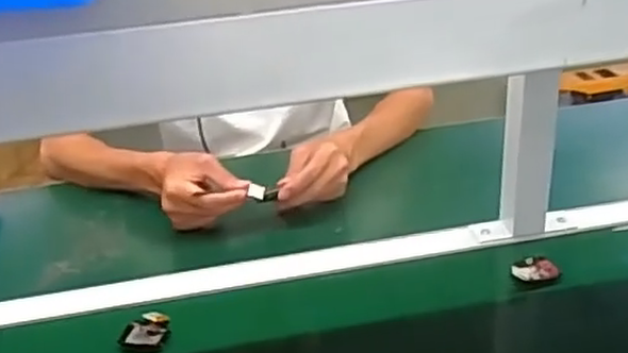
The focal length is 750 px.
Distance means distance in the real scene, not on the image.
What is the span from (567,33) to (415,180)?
0.812 m

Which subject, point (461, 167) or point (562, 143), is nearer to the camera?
point (461, 167)

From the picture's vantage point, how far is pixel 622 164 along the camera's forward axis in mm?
1381

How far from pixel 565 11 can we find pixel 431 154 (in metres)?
0.803

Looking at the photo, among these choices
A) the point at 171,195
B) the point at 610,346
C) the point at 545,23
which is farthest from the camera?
the point at 610,346

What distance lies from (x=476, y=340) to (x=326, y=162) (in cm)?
39.2

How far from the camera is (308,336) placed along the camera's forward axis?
1.123 metres

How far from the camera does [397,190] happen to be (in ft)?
3.710

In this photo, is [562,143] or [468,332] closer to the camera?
[468,332]

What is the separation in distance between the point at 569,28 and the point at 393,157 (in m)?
0.809

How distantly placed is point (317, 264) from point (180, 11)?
597 millimetres

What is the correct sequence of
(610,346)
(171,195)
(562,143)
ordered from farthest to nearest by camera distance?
(562,143) → (610,346) → (171,195)

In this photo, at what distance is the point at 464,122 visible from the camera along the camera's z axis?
3.551ft

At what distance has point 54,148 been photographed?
1.014 meters

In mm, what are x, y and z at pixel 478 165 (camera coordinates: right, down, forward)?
(239, -16, 1092)

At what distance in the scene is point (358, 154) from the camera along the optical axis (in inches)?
38.68

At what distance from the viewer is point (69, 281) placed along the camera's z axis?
0.835m

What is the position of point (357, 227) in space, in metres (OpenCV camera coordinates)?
(0.066, 0.077, 1.143)

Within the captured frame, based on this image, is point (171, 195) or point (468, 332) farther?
point (468, 332)

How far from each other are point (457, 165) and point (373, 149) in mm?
150

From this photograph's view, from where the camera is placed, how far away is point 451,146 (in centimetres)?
109.7

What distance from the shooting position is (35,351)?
75.3 centimetres

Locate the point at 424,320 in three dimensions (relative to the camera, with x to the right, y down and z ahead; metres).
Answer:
(0.162, 0.213, 1.103)
